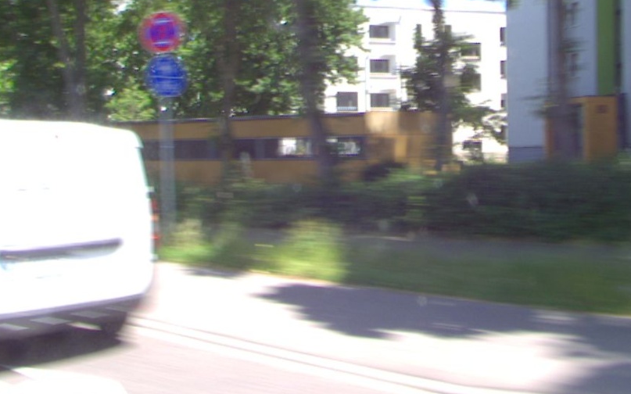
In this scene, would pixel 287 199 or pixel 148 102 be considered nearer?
pixel 287 199

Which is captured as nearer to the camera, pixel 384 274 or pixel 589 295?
pixel 589 295

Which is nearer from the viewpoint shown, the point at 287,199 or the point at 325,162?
the point at 287,199

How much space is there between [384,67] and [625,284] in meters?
63.3

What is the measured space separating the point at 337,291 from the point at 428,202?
447cm

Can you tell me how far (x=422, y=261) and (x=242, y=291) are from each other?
6.79ft

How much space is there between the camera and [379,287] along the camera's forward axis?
27.7 ft

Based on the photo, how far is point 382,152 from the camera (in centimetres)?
1829

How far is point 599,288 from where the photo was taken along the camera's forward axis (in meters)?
7.27

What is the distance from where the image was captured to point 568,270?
7.51 meters

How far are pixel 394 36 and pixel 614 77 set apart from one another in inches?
1168

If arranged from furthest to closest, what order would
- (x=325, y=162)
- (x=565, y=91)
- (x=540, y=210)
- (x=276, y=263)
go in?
(x=325, y=162), (x=565, y=91), (x=540, y=210), (x=276, y=263)

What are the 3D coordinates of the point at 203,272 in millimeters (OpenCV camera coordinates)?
(-1383, 900, 9739)

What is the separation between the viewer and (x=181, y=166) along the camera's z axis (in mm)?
21101

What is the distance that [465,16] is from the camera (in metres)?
67.0

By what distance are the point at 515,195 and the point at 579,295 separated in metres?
4.51

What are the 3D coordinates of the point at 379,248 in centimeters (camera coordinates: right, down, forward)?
(74, 55, 870)

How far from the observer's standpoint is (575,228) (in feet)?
36.7

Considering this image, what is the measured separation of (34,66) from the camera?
19.9m

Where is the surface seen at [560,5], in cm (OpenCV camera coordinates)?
(396, -297, 1203)

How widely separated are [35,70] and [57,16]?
9.28ft

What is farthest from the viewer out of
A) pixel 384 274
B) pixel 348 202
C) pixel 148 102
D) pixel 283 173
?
pixel 148 102

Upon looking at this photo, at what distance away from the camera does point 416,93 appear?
92.0 feet
